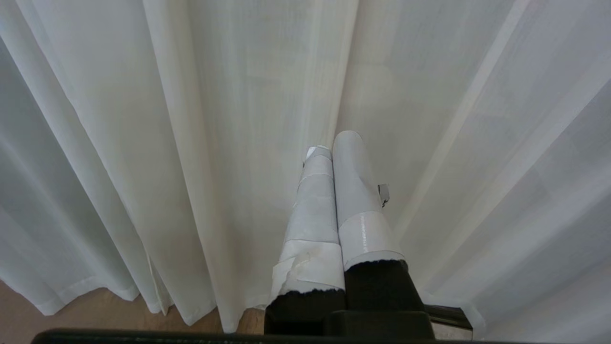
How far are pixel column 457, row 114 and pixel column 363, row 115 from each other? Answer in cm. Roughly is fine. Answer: 15 cm.
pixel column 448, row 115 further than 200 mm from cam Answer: Yes.
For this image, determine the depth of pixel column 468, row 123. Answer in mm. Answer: 508 mm.
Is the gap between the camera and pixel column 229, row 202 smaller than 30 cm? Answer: No.
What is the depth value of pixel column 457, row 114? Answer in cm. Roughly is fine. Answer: 50 cm.
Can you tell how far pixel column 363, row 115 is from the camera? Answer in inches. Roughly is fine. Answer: 20 in.
